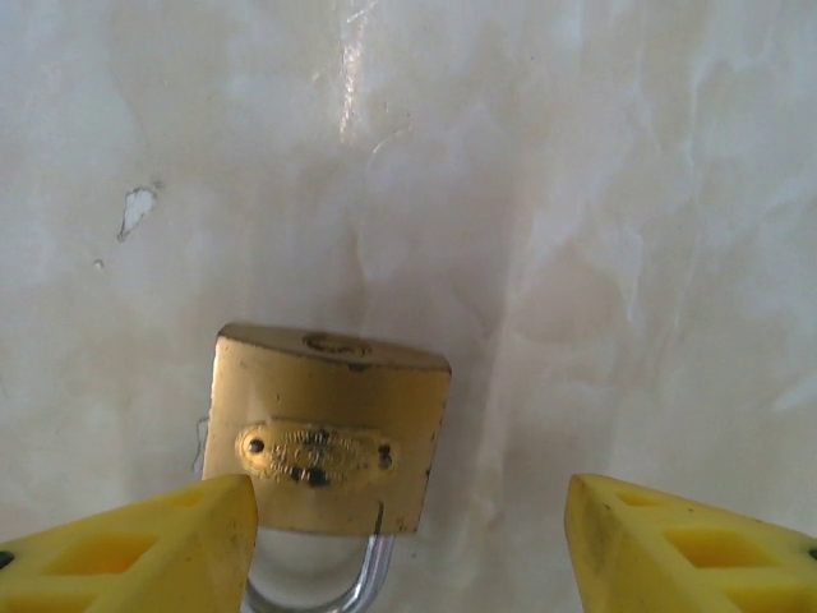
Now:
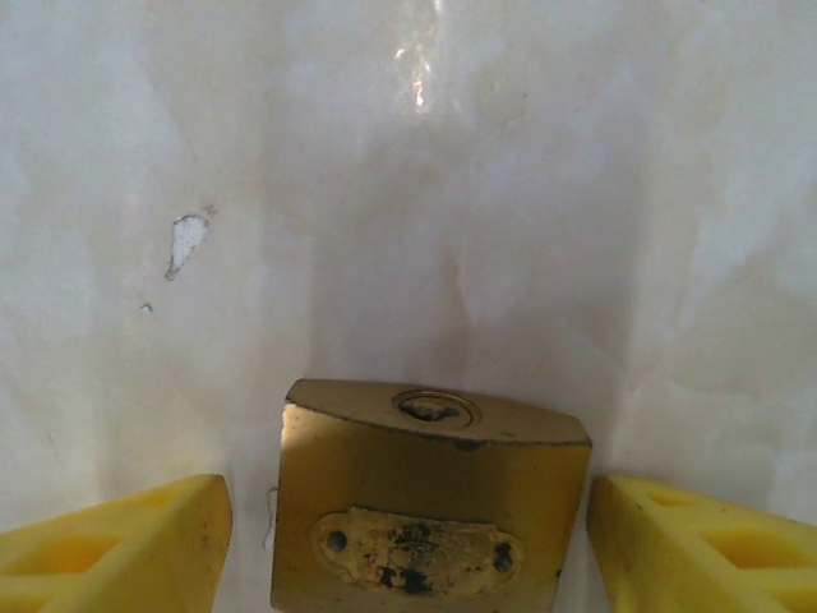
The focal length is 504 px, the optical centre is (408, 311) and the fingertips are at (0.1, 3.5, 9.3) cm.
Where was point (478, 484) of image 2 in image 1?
[365, 398]
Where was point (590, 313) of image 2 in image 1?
[455, 278]
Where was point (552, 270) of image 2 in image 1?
[427, 244]
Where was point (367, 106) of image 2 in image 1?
[289, 113]
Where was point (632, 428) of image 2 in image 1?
[486, 366]
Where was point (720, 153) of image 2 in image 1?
[546, 165]
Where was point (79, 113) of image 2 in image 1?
[48, 98]
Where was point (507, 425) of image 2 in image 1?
[389, 357]
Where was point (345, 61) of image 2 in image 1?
[273, 77]
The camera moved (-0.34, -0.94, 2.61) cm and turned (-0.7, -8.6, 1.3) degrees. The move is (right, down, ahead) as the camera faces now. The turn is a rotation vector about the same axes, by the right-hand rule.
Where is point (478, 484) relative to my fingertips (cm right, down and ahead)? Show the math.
Match in image 1: (365, 398)
Lens distortion: small
With the camera's turn undone = (365, 398) rotated by (0.7, 8.6, -1.3) degrees = (443, 392)
Parallax in y = 392 - 484 = -92 px
Pixels from centre = 392 - 311 = 81 px
Depth = (focal length * move down - pixels from centre * move ahead) / parallax = (504 * (-0.94) - 81 * 2.61) / (-92) = (-473.76 - 211.41) / (-92) = -685.17 / (-92) = 7.4 cm
Right of the camera = (x - centre x) * depth / focal length = (478 - 408) * 7.4 / 504 = 1.0 cm
Down from the camera = (y - centre y) * depth / focal length = (484 - 311) * 7.4 / 504 = 2.5 cm
Offset = (right, down, depth) - fingertips = (1.0, 2.5, 7.4) - (0.1, 3.5, 9.3) = (0.9, -1.0, -1.9) cm
Would closing now pinch that exact spot? maybe
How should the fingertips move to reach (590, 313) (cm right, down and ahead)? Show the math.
Match in image 1: (455, 278)
Lens distortion: small
With the camera's turn undone = (455, 278) rotated by (0.7, 8.6, -1.3) degrees = (532, 269)
Parallax in x = 532 - 590 = -58 px
Pixels from centre = 532 - 408 = 124 px
Depth = (focal length * move right - pixels from centre * move ahead) / parallax = (504 * (-0.34) - 124 * 2.61) / (-58) = (-171.36 - 323.64) / (-58) = -495 / (-58) = 8.5 cm
Right of the camera = (x - centre x) * depth / focal length = (590 - 408) * 8.5 / 504 = 3.1 cm
Down from the camera = (y - centre y) * depth / focal length = (313 - 311) * 8.5 / 504 = 0.0 cm
Offset = (right, down, depth) - fingertips = (3.1, 0.0, 8.5) - (0.1, 3.5, 9.3) = (3.0, -3.5, -0.8) cm
Would closing now pinch that exact spot? no
